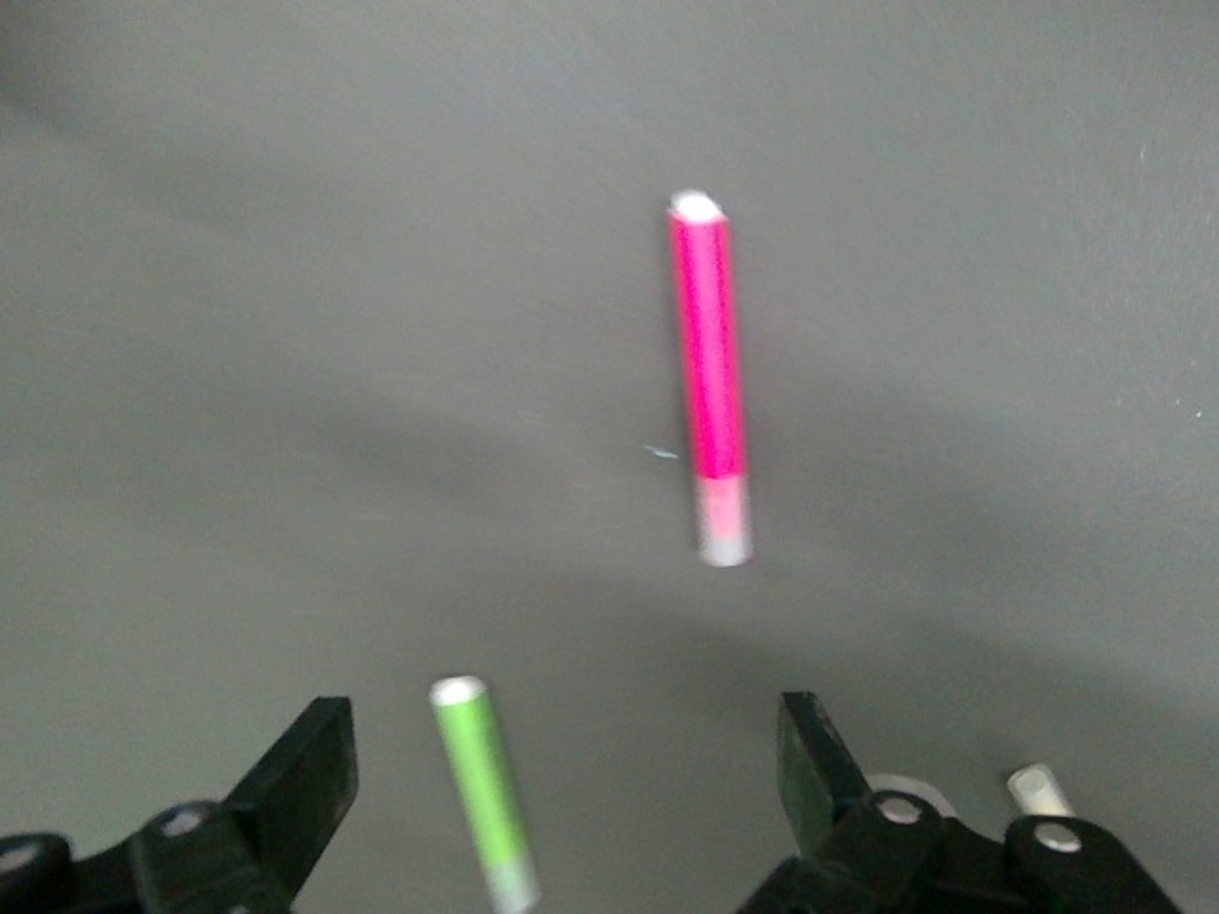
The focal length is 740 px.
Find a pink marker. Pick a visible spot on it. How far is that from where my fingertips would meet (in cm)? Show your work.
Where the fingertips would meet: at (569, 744), depth ≈ 16.4 cm
Pink marker: at (709, 372), depth ≈ 25.6 cm
Ahead = object depth - fingertip depth = 25.6 - 16.4 = 9.2 cm
Right of the fingertips ≈ 4.3 cm
Down from the fingertips ≈ -9.4 cm
Straight-line distance = √(ahead² + right² + down²) = √(9.2² + 4.3² + (-9.4)²) = 13.8 cm
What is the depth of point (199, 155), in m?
0.26
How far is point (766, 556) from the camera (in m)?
0.29
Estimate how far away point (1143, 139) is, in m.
0.22
